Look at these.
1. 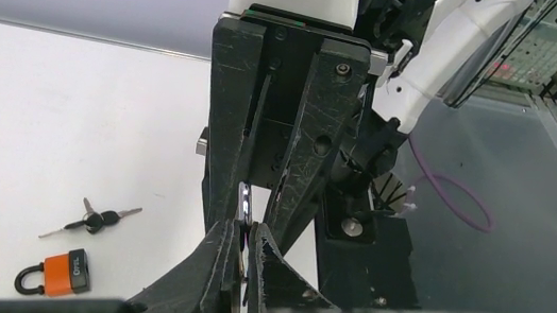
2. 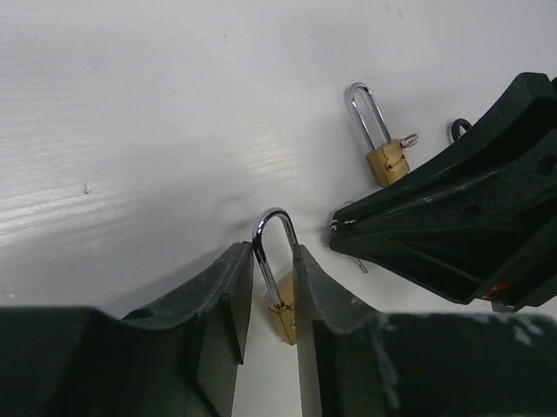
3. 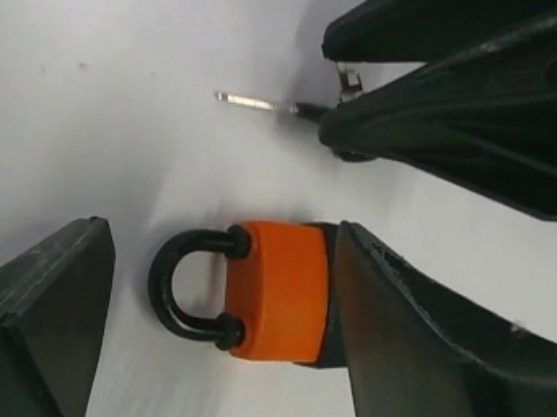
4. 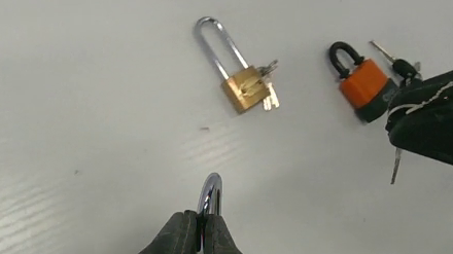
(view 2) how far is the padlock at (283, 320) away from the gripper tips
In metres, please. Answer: 0.048 metres
